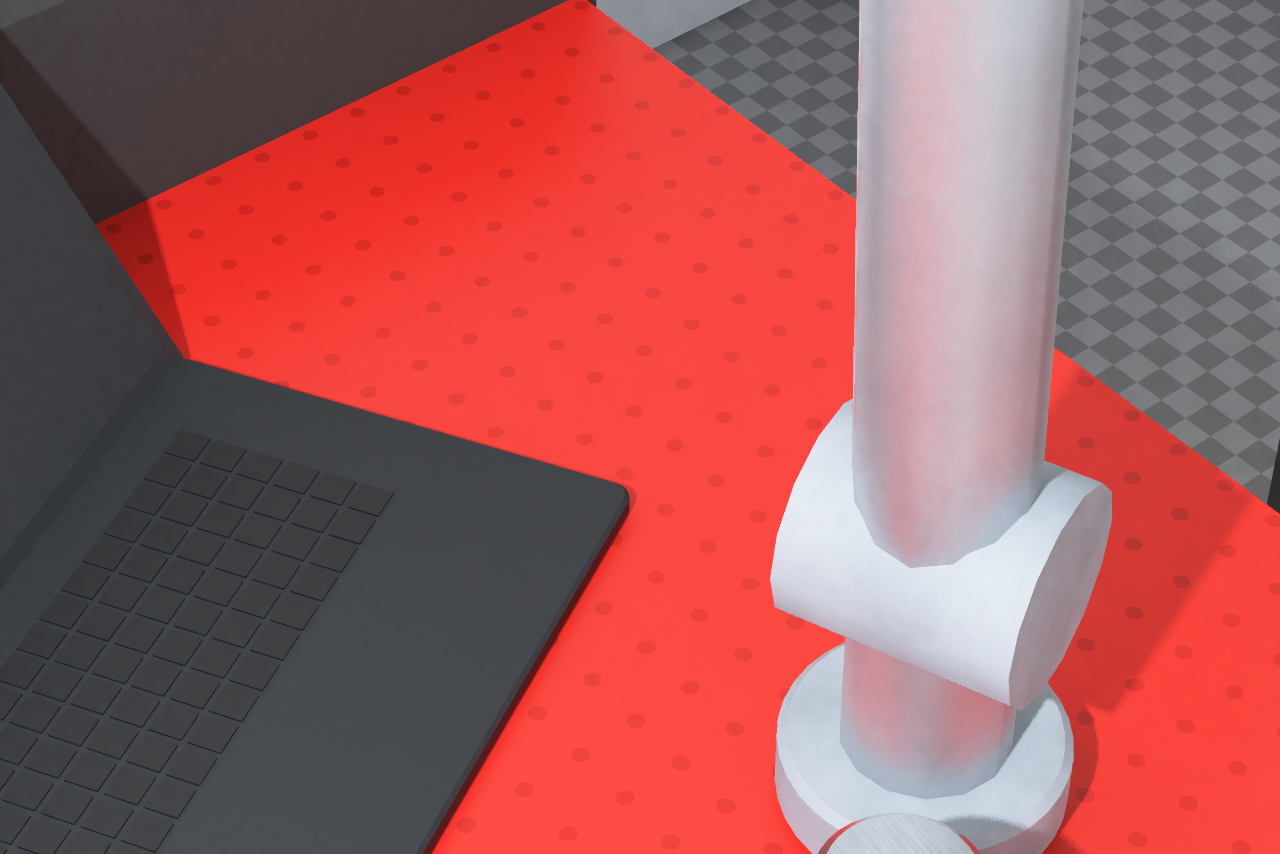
**Compute the norm of the vector from the point at (1025, 604) to the laptop at pixel (243, 579). Tell me briefly.**
It comes to 0.40 m.

**What's the range from the camera to the laptop at pixel (243, 579)? Tell me briefly.**
Somewhere near 1.37 m.

**Let me know the depth of the point at (361, 779). Tell me briefly.**
The point at (361, 779) sits about 1.28 m away.

**If I'm looking through this camera, how far away is the point at (479, 231)? Tell me briefly.**
Estimated at 1.56 m.

**The point at (245, 724): more than 0.6 m from the lens or not? Write 1 for yes and 0 for no.**
1

**Give the depth of the point at (618, 37) relative to the camera. Tell me briefly.**
That's 1.68 m.

**What depth would a depth sensor at the camera report for the point at (1075, 140)? Tell me briefly.**
3.10 m or so.

**Distance of the point at (926, 175) from the lens? Tell me briefly.**
The camera is 1.01 m from the point at (926, 175).

